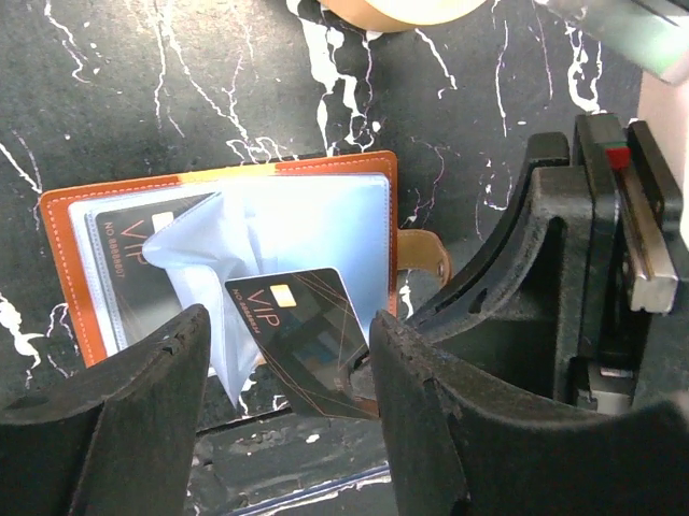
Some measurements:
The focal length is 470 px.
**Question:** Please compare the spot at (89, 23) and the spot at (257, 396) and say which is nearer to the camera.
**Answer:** The spot at (89, 23)

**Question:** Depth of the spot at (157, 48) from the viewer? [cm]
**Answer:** Approx. 18.2cm

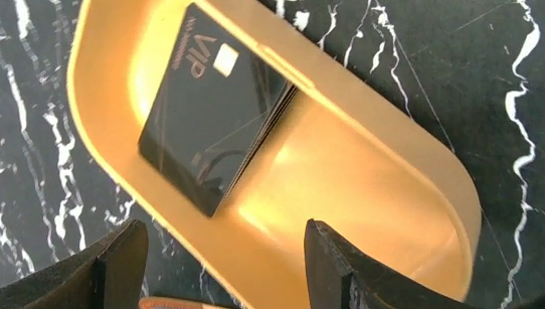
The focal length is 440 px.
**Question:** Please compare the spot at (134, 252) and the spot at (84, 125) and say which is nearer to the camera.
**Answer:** The spot at (134, 252)

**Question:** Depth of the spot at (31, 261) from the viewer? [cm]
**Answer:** Approx. 39.0cm

